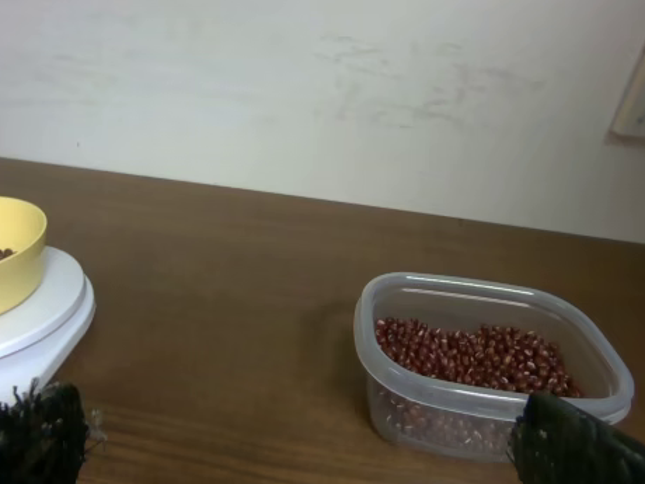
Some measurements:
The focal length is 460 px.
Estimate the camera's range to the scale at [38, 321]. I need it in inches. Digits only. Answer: 11.8
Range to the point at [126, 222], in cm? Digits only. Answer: 50.8
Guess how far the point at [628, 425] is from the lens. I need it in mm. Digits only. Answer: 338
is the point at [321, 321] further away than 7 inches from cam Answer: Yes.
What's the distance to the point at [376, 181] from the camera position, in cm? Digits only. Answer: 62.1
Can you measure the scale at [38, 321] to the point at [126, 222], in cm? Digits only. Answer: 22.5
